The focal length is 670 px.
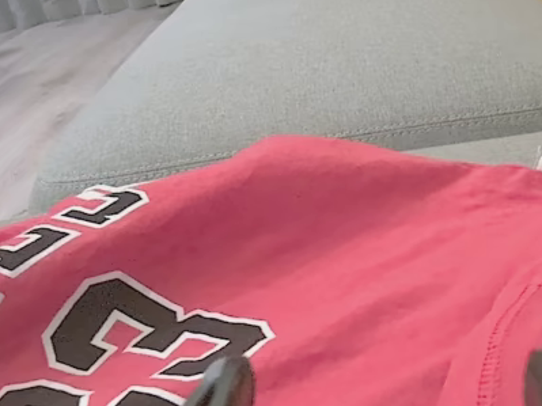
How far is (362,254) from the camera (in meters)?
0.269

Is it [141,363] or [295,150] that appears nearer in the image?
[141,363]

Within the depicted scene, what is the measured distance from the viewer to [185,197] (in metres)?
0.264

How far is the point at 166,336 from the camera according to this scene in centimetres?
24.2

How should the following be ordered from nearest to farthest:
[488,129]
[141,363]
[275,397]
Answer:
[275,397] < [141,363] < [488,129]

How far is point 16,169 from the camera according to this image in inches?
69.34

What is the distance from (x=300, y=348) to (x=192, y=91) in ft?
1.525

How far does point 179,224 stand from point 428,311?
0.099 meters

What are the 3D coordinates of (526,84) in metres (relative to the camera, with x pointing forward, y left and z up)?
(0.551, -0.210, 0.098)

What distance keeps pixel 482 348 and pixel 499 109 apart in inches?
15.63

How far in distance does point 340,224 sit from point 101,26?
10.867ft

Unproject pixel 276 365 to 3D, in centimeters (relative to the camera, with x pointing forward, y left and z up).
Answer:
(20.8, -0.1, -5.1)

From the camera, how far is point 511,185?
11.52 inches

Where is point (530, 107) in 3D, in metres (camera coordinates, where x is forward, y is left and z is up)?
(0.533, -0.208, 0.077)

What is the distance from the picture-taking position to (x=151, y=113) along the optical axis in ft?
2.086

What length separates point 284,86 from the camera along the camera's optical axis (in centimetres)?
61.9

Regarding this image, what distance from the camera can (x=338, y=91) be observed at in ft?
1.936

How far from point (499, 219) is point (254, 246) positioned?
0.334 feet

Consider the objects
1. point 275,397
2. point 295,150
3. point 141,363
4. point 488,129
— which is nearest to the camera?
point 275,397

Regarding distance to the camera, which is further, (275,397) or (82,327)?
(82,327)

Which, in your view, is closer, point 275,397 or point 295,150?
point 275,397

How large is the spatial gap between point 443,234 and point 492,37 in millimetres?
430

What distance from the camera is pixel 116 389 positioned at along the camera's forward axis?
0.695 ft
